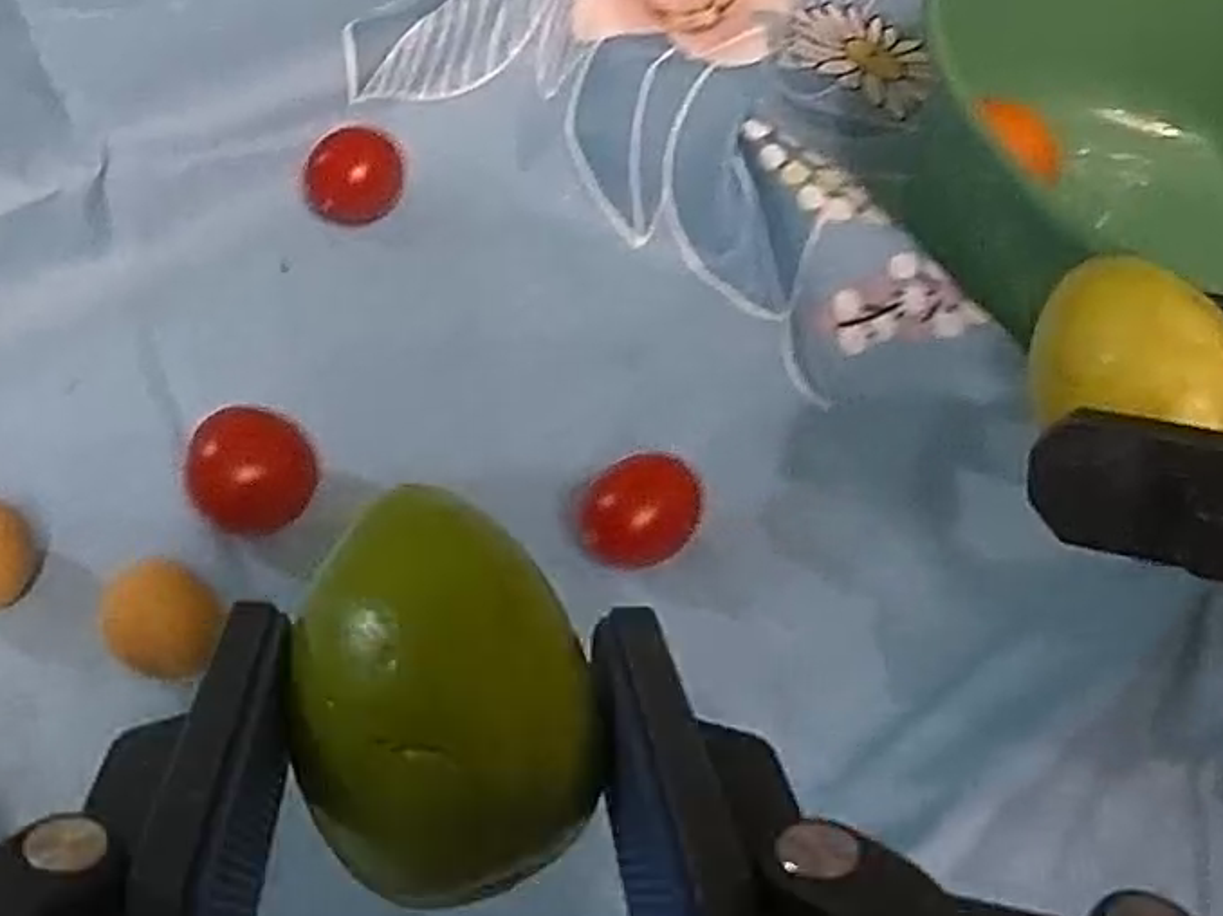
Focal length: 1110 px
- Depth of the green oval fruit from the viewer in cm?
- 10 cm
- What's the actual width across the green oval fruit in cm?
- 3 cm
